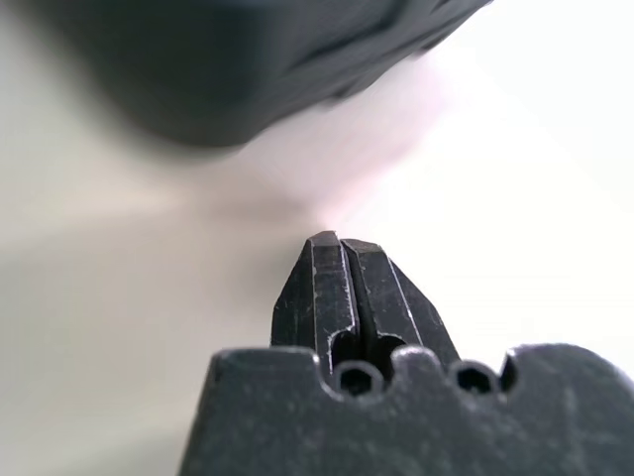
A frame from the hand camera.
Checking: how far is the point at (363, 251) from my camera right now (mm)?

The camera is 81 millimeters from the point at (363, 251).

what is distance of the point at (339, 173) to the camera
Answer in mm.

Estimated at 121 millimeters.

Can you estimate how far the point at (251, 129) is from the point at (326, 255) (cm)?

Somewhere around 4.2 centimeters.

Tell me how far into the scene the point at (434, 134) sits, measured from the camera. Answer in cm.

Approximately 14.0 centimeters.

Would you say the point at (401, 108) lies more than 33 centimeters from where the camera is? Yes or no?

No

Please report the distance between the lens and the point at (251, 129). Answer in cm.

10.0 centimeters or so.

